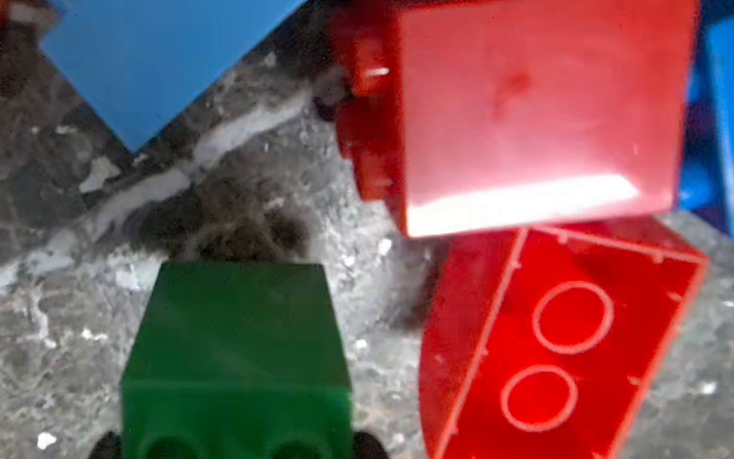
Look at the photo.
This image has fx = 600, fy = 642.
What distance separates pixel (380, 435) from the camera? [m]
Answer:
I'd estimate 0.151 m.
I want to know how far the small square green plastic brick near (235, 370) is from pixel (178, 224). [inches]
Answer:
1.7 in
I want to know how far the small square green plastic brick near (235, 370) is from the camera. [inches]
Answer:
Depth: 3.4 in.
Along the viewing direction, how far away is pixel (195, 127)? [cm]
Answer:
11.1 cm or so.
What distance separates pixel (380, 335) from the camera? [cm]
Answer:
It's 13.9 cm away.
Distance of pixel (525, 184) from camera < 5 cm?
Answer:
no
